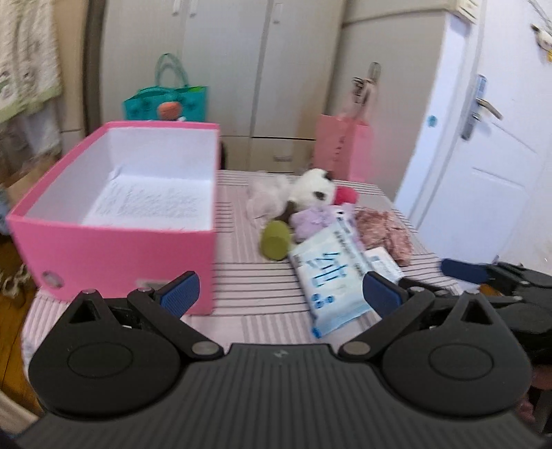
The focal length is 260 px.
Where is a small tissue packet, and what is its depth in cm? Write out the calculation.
Pixel: (330, 267)
Edge pixels: (303, 289), (366, 260)
Size in the image = √((366 − 303)² + (289 − 260)²) = 69 px
Actual size ≈ 7.5 cm
Depth = focal length × actual size ÷ size in the image = 260 × 7.5 ÷ 69 = 28.3 cm
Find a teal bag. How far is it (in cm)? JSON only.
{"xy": [140, 106], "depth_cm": 76.1}
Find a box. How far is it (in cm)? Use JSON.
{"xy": [121, 216], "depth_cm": 33.1}
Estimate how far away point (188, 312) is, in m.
0.23
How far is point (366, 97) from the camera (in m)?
0.83
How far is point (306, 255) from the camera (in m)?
0.30
